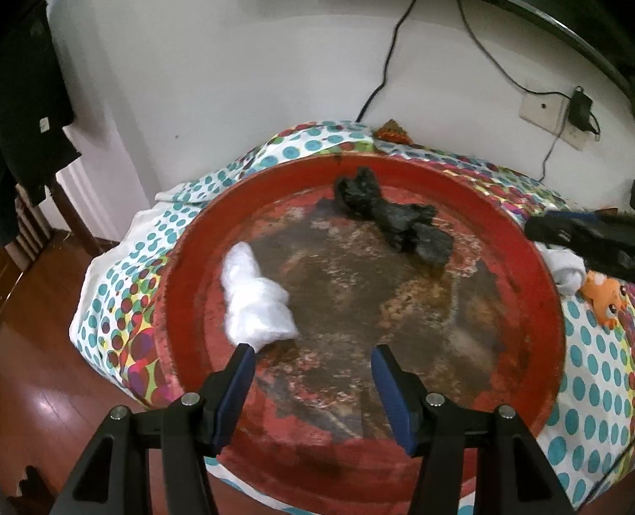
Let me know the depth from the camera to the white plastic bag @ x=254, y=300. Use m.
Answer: ~0.149 m
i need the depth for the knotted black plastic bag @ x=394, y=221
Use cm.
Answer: ~21.5 cm
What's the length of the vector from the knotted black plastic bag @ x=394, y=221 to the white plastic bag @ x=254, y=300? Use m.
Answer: ~0.136 m
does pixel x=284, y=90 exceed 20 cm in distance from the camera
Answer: yes
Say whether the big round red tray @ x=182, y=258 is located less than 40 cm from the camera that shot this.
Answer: yes
